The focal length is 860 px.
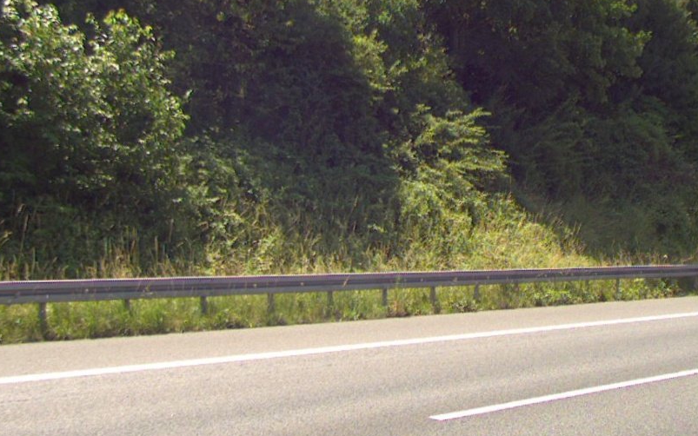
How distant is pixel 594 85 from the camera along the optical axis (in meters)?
38.8

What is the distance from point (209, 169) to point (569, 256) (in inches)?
398

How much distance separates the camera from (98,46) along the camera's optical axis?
57.1 ft

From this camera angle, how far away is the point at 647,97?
36.9 m

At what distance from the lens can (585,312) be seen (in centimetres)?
1687

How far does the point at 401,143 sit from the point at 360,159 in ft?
5.39

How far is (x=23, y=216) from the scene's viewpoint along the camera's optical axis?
1593 centimetres

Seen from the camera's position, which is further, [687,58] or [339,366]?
[687,58]

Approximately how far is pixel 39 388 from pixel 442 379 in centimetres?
401

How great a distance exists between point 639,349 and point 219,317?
21.0ft

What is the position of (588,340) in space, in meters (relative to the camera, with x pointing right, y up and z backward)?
(3.40, -1.69, -12.23)

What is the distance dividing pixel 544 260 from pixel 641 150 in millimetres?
13220

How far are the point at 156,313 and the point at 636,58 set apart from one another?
26.4 meters

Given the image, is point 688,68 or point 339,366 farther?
point 688,68

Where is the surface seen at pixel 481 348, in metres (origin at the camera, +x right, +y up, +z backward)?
(1.75, -1.66, -11.33)

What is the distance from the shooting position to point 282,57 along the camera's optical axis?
24128 millimetres

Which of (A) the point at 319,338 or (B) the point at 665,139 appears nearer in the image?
(A) the point at 319,338

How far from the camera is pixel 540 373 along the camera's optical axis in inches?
367

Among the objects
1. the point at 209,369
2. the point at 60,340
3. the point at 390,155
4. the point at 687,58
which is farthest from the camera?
the point at 687,58

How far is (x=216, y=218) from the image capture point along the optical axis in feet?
61.0

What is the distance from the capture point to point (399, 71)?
87.1 feet

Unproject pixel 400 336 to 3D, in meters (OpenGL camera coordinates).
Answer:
(0.75, -1.67, -12.60)

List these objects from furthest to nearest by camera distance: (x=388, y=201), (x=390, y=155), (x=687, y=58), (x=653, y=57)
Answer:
(x=687, y=58), (x=653, y=57), (x=390, y=155), (x=388, y=201)
